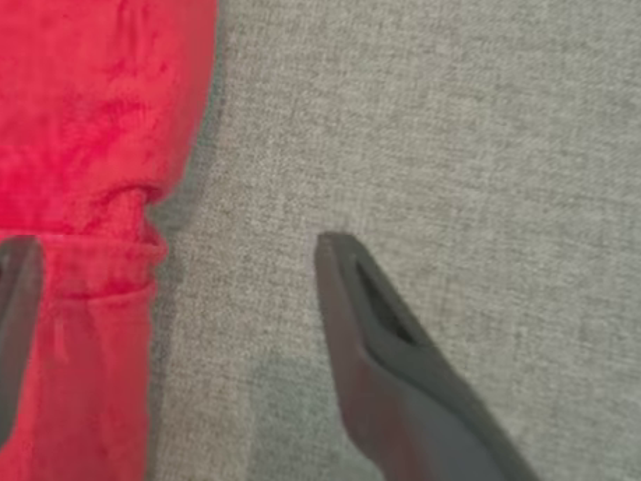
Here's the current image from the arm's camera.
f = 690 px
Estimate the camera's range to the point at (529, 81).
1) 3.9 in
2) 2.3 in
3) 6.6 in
3
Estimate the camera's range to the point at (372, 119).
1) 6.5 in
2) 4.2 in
1
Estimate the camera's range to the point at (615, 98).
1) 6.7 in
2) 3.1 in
1
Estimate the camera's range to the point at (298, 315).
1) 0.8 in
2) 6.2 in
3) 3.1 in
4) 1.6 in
2
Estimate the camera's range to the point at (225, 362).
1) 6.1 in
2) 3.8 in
1
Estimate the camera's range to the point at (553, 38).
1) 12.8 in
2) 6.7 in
2
